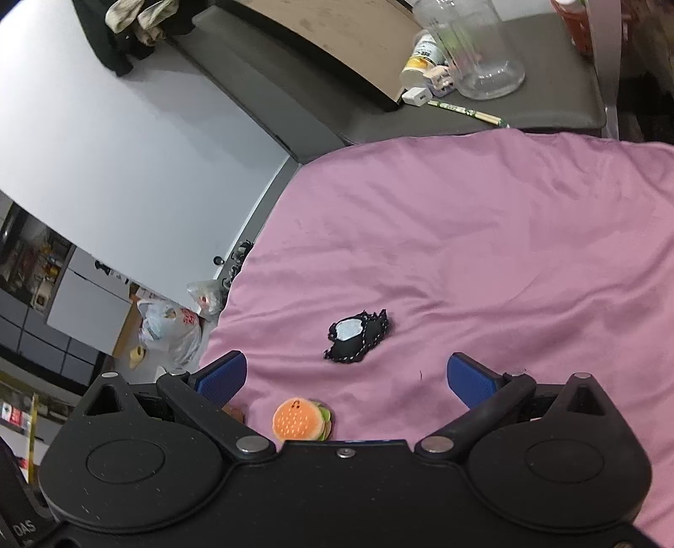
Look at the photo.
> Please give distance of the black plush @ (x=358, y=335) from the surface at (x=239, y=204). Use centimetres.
125.7 cm
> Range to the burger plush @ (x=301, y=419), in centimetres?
25.7 cm
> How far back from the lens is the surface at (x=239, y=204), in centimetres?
136.0 cm
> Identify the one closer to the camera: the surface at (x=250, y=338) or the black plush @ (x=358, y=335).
the black plush @ (x=358, y=335)
